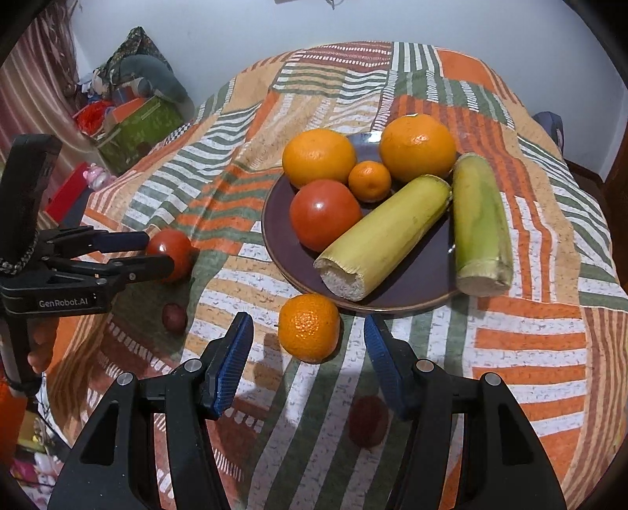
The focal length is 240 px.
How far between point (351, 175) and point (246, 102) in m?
0.338

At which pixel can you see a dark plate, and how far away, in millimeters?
[404,298], 132 millimeters

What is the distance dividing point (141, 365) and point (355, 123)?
13.43 inches

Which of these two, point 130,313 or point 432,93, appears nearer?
point 130,313

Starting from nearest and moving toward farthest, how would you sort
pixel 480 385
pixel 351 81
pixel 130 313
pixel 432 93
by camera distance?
pixel 480 385 → pixel 130 313 → pixel 432 93 → pixel 351 81

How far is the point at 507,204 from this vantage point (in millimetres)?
154

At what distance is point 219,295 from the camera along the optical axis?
0.556 ft

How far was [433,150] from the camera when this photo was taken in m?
0.148

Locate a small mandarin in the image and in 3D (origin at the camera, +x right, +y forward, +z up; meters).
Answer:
(370, 181), at (0.048, 0.173, 0.060)

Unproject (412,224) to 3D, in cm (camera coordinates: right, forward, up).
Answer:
(6.3, 13.4, 2.1)

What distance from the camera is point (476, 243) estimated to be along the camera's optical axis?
9.8 cm

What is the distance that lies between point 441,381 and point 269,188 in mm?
212

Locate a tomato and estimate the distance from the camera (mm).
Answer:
(325, 214), 148 mm

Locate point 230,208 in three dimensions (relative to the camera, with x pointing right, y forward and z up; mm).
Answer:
(-77, 231, 52)

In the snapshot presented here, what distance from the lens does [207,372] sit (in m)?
0.071

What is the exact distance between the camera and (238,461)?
0.317 ft

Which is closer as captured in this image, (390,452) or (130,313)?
(390,452)

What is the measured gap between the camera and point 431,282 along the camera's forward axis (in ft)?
0.436

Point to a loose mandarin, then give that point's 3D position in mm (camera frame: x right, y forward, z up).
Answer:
[309,328], at (1, 117, -34)

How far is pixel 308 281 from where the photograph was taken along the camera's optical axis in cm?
15.7

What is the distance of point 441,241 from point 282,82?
38.2 cm
